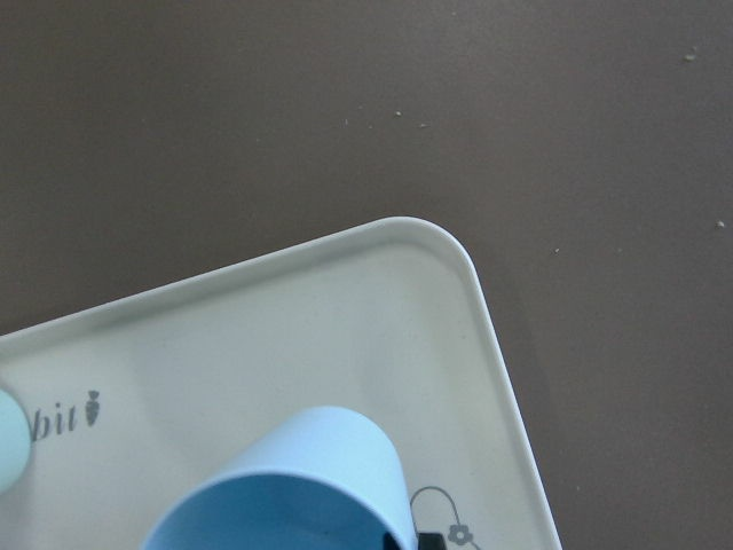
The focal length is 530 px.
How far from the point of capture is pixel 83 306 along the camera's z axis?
0.264 metres

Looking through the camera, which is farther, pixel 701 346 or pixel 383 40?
pixel 383 40

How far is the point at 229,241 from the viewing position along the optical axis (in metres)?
0.259

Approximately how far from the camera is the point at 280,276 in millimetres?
253

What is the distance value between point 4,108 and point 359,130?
0.187 m

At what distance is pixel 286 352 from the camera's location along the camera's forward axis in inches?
9.90

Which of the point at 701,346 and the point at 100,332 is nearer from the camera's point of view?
the point at 701,346

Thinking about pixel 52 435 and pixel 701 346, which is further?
pixel 52 435

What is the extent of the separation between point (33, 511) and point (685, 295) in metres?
0.326

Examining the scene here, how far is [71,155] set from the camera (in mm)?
269

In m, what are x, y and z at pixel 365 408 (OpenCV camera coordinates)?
(-0.001, 0.063, 0.246)

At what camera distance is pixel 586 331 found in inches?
9.44

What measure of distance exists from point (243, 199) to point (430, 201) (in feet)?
0.297

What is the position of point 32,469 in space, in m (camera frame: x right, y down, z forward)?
(-0.166, 0.097, 0.261)

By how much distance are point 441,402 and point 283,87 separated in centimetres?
16.9

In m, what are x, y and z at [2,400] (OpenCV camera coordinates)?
(-0.182, 0.063, 0.263)

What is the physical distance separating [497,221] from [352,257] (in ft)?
0.229

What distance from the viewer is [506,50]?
24.9 centimetres

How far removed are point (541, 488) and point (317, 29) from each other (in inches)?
9.39

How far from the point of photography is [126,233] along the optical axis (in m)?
0.264

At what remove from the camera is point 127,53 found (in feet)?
0.881
